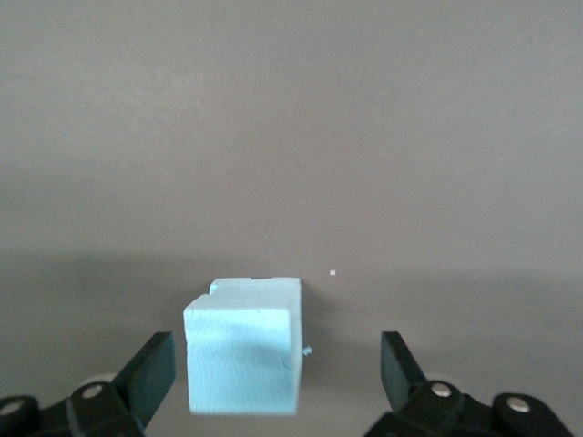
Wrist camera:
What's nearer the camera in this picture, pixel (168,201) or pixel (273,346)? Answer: pixel (273,346)
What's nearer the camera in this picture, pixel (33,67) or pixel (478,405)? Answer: pixel (478,405)
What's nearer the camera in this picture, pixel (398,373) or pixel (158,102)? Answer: pixel (398,373)
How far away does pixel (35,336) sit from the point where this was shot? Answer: about 10.5 inches
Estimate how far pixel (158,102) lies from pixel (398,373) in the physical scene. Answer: about 8.8 inches
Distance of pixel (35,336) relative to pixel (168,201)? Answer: about 5.9 inches
